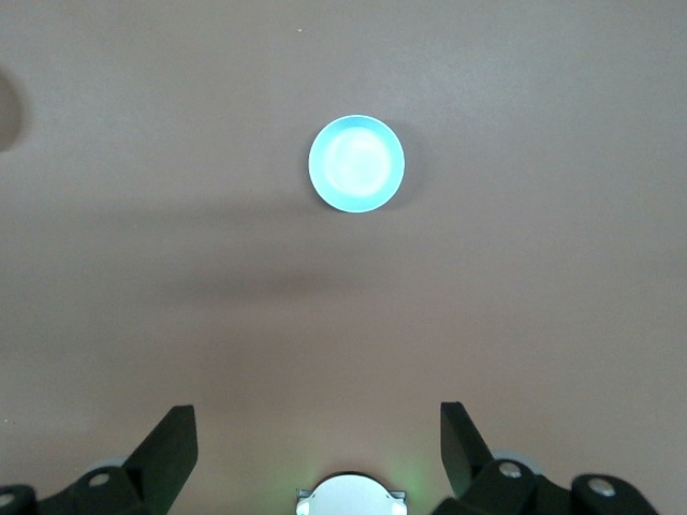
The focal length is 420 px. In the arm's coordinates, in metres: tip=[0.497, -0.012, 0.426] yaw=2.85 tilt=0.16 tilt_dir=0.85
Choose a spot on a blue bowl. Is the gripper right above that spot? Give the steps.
Blue bowl: pixel (356, 163)
Going straight down, the gripper lands at: (356, 221)
Offset right in the image ≈ 0.000 m
Offset up in the image ≈ 0.078 m
Image right, in the arm's axes = (cos(yaw), sin(yaw)) = (cos(2.85), sin(2.85)) = (-0.958, 0.287)
Image up, in the arm's axes = (-sin(yaw), cos(yaw)) = (-0.287, -0.958)
Move = offset right * image right + offset up * image up = 0.000 * (-0.958, 0.287) + 0.078 * (-0.287, -0.958) = (-0.022, -0.075) m
Target = tip + move = (0.497, -0.012) + (-0.022, -0.075) = (0.475, -0.087) m
Distance to move = sqrt((-0.022)^2 + (-0.075)^2) = 0.078 m
Lined up (within 0.02 m)? 0.078 >= 0.02, so no
